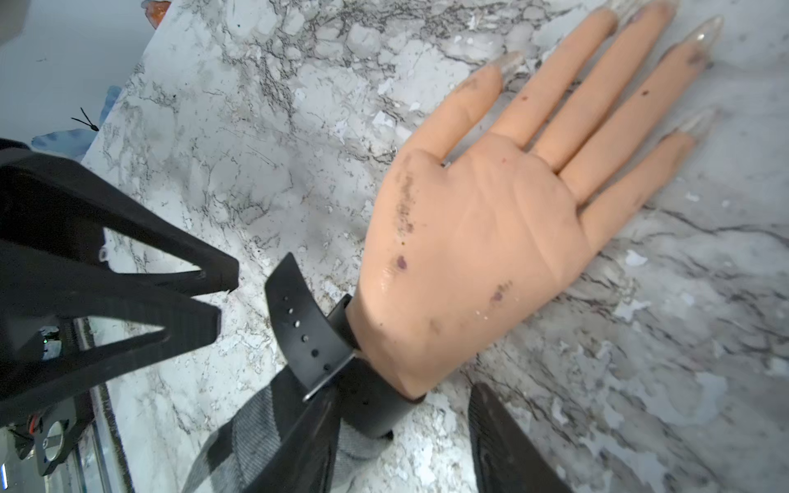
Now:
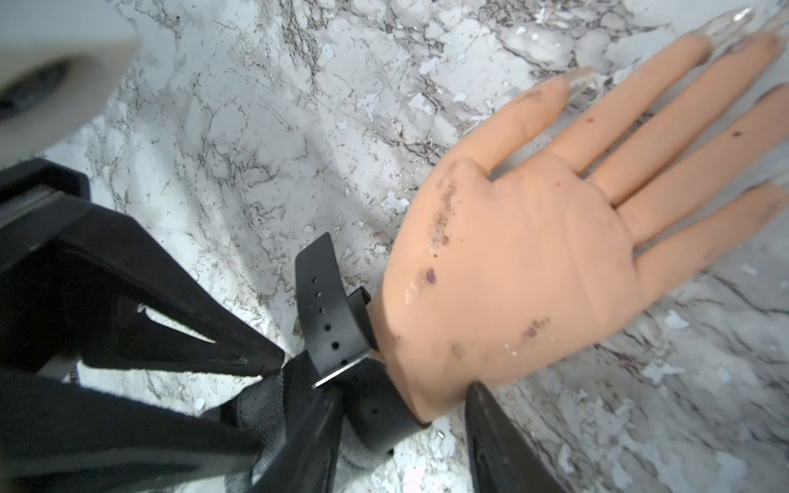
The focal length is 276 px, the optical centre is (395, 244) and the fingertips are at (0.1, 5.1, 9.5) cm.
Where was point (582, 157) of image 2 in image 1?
[522, 132]
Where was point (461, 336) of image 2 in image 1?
[437, 311]
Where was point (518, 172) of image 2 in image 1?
[467, 155]
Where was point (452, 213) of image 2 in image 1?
[412, 201]
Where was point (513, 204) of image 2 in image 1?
[466, 184]
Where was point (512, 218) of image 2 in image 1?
[467, 197]
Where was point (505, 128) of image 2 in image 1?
[449, 117]
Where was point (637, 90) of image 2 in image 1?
[562, 64]
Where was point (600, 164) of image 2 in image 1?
[541, 135]
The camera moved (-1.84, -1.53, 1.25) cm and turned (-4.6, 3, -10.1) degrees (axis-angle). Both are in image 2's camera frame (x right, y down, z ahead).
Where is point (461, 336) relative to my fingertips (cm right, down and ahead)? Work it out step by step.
Match in image 1: (437, 311)
Lens distortion: small
With the camera's turn undone = (437, 311) rotated by (4.6, -3, 10.1) degrees = (412, 293)
Parallax in x = 412 - 461 = -49 px
Pixels from centre = 412 - 395 = 17 px
Depth = (focal length * move right - pixels from centre * move ahead) / parallax = (276 * (-1.84) - 17 * 1.25) / (-49) = (-507.84 - 21.25) / (-49) = -529.09 / (-49) = 10.8 cm
Right of the camera ≈ 2.6 cm
Down from the camera ≈ 3.3 cm
Offset = (right, down, depth) - fingertips = (2.6, 3.3, 10.8) - (0.1, 5.1, 9.5) = (2.5, -1.8, 1.3) cm
Between the fingers? no
